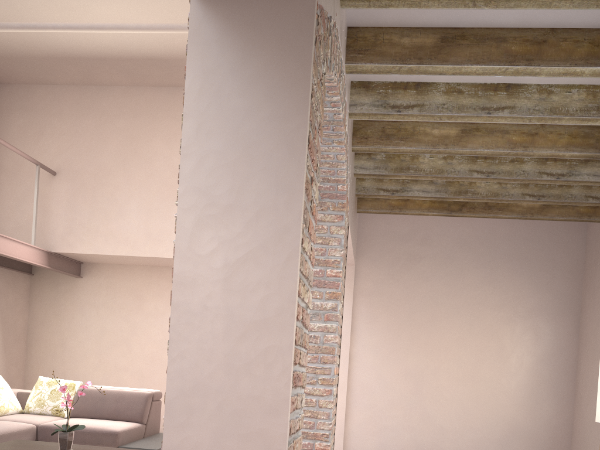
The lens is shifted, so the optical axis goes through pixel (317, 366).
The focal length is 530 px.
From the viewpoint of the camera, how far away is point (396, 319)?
6070mm

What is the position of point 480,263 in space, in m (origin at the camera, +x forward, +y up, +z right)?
(5.97, 1.16, 1.83)

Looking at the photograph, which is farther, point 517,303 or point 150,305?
point 150,305

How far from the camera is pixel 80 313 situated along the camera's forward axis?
23.4ft

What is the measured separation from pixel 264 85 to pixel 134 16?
4.48 meters

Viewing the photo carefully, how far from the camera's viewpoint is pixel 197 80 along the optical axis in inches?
63.8

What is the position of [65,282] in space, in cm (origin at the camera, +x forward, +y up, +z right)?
(716, 114, -340)

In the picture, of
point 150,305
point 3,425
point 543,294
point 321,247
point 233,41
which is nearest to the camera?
point 233,41

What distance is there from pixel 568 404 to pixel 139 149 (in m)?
5.78

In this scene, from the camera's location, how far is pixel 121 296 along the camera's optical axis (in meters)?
7.09

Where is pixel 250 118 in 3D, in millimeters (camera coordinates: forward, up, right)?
(1605, 752, -204)

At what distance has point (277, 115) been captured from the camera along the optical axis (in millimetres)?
1596

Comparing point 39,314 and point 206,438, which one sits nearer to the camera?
point 206,438

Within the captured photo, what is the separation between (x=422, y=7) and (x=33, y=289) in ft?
21.5

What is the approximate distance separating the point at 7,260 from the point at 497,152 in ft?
19.6

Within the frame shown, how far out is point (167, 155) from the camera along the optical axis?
20.7 feet

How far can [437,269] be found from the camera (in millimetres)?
6020

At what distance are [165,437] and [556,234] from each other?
5543mm

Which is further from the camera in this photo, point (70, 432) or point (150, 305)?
point (150, 305)

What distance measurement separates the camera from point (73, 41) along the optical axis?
18.0 feet

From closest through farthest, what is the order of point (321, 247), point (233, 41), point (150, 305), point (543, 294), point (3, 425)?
point (233, 41)
point (321, 247)
point (3, 425)
point (543, 294)
point (150, 305)

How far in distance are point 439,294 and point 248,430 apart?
479 centimetres

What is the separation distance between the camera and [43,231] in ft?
21.2
